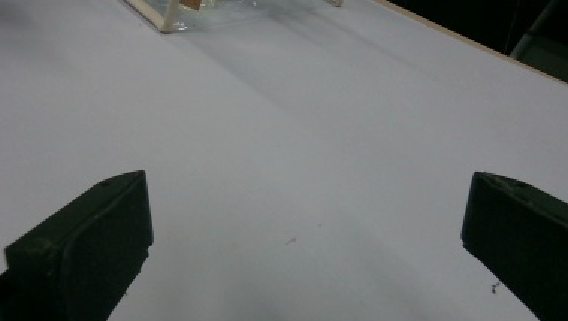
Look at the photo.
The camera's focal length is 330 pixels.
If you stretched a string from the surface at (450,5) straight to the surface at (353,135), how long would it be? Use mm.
1756 millimetres
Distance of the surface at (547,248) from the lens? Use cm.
6.9 centimetres
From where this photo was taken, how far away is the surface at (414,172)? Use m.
0.214 metres
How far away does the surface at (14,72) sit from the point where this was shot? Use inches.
8.6 inches
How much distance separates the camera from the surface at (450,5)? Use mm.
1616 millimetres
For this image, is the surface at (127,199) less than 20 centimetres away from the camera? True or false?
true
